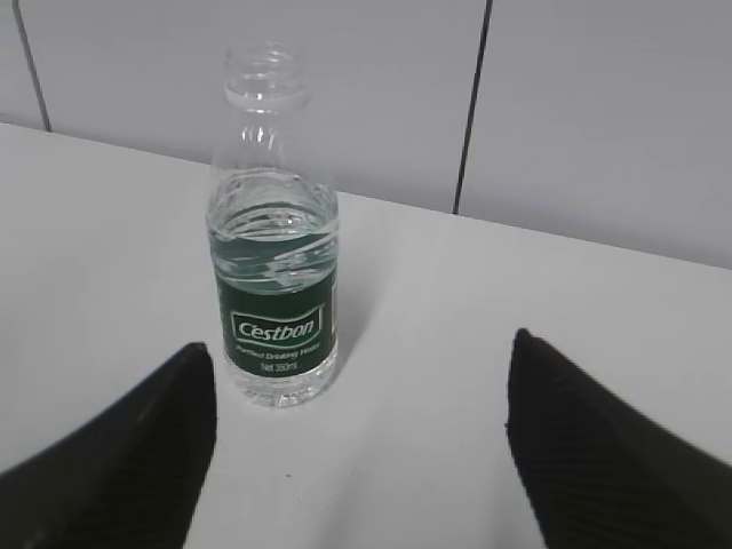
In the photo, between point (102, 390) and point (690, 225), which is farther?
point (690, 225)

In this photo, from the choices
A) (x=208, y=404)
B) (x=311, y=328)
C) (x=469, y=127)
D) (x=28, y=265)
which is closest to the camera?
(x=208, y=404)

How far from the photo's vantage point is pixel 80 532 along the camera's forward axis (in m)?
0.066

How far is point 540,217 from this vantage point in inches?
19.11

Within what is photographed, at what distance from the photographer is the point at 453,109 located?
1.477 ft

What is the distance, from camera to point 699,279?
428 millimetres

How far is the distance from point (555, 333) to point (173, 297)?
0.834 feet

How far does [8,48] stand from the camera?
52.4 cm

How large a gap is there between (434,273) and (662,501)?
0.348m

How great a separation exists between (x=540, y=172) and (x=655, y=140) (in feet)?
0.280

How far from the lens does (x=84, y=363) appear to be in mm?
328

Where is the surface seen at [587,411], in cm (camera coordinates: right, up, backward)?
(3.4, -2.4, -8.7)

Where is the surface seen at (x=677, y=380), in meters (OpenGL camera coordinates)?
(0.186, -0.076, -0.340)

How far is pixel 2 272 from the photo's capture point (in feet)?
1.281

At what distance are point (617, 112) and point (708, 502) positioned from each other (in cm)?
40.8

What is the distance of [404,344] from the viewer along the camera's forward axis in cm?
35.0

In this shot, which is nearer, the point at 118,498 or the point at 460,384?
the point at 118,498

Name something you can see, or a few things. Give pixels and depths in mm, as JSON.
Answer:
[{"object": "bottle", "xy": [275, 297], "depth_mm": 257}]
